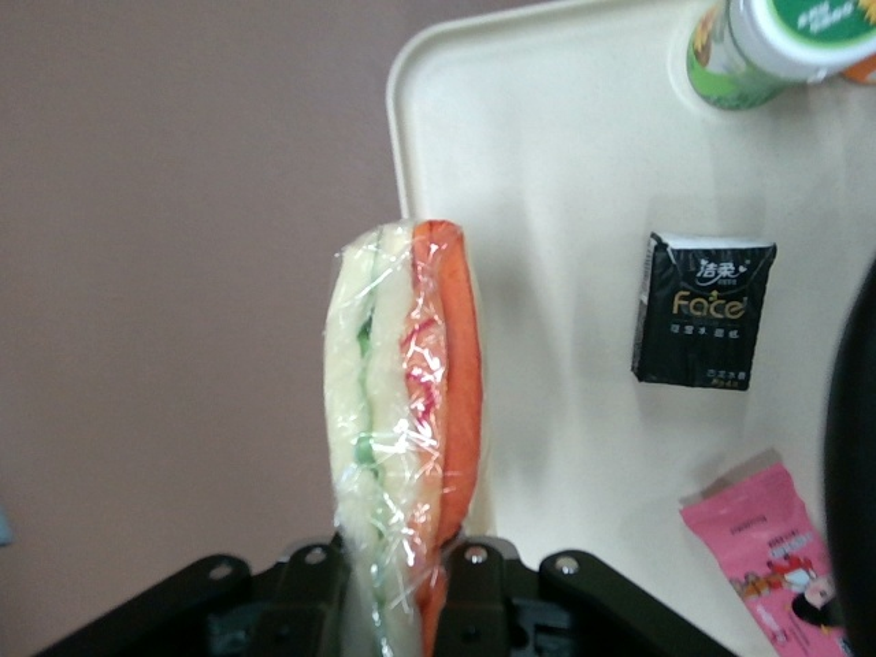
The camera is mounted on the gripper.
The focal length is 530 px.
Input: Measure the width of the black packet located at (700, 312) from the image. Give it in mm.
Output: 54 mm
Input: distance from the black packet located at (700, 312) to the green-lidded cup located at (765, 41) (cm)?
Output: 11.6 cm
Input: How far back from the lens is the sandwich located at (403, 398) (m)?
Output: 0.158 m
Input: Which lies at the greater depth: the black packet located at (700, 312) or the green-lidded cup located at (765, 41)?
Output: the black packet
